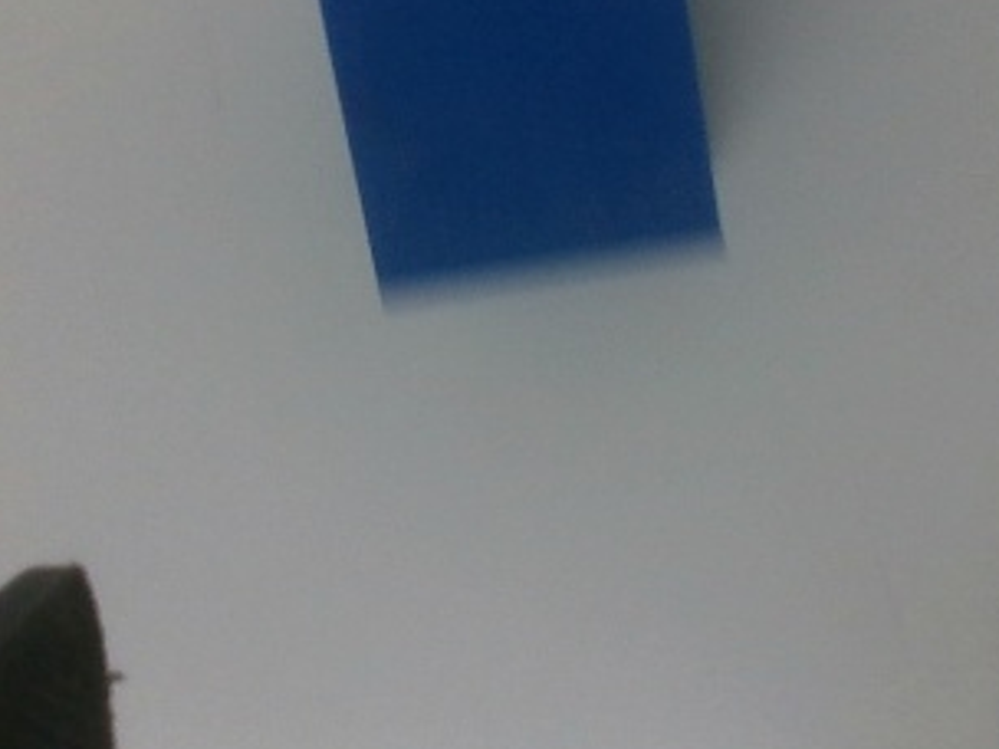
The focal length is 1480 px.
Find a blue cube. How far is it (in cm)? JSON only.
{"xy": [504, 11], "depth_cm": 19.7}
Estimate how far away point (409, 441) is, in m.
0.266
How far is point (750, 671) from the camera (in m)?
0.271
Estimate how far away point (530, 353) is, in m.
0.261
